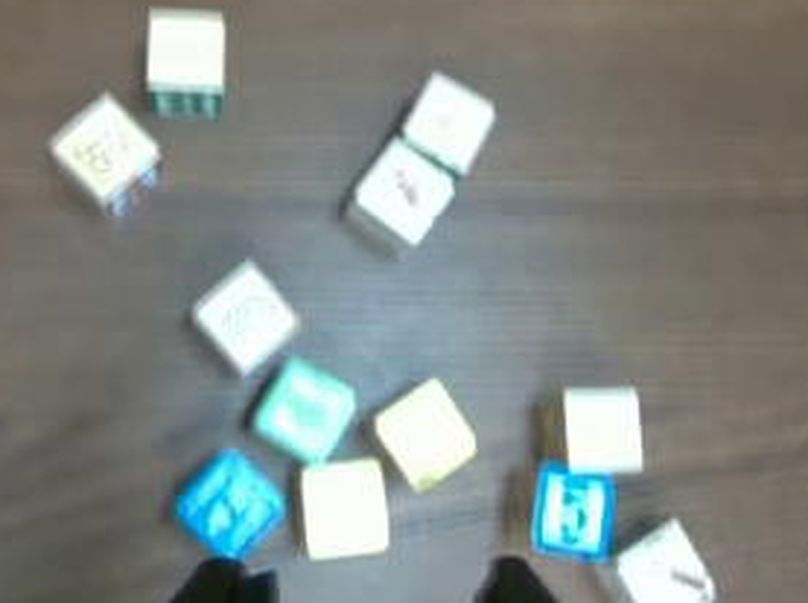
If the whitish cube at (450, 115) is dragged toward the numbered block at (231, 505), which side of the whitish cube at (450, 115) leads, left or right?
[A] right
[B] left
B
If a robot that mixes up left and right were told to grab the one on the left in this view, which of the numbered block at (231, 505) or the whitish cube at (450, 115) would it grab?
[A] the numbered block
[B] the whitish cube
B
